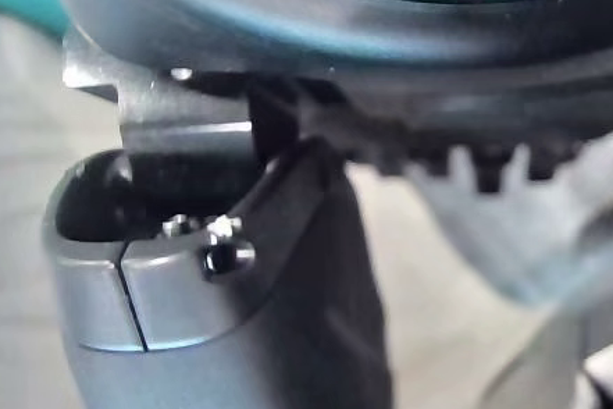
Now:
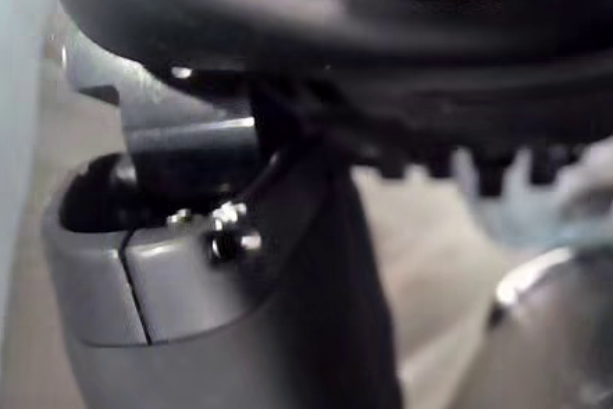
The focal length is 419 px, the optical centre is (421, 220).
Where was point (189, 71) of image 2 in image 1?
on the gripper
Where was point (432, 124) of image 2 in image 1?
on the gripper
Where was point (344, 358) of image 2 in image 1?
on the gripper
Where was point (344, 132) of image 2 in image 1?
on the gripper
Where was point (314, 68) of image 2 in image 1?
on the gripper
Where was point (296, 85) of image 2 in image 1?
on the gripper
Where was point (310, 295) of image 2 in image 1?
on the gripper
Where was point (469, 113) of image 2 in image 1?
on the gripper
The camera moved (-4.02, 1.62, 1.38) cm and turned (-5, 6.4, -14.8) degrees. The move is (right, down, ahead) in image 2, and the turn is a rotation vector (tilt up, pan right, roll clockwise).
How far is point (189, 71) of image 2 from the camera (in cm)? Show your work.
In image 1: it moves with the camera, so can't triangulate
Estimated depth ~ 5.5 cm
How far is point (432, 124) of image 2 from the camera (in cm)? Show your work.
In image 1: it moves with the camera, so can't triangulate
Estimated depth ~ 6.8 cm
